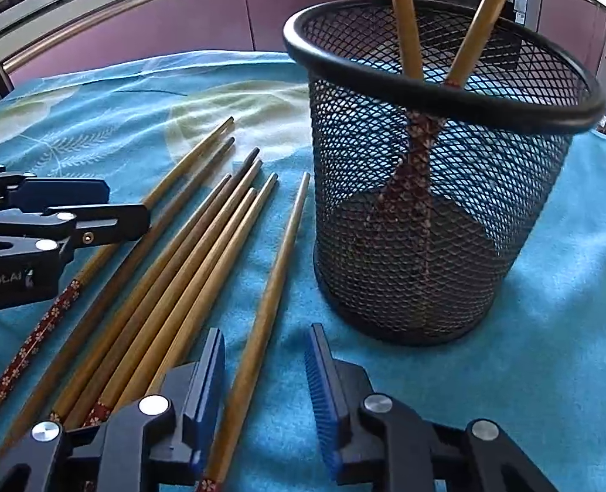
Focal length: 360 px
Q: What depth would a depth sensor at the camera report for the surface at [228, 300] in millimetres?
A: 143 mm.
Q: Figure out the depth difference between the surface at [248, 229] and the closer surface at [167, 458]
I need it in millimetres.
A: 103 mm.
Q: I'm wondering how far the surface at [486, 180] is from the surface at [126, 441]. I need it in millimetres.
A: 95 mm.
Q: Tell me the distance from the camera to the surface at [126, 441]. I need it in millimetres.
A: 58 mm.
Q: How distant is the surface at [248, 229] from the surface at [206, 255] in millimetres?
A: 23 mm.
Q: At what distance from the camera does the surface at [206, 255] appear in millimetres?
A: 154 mm.
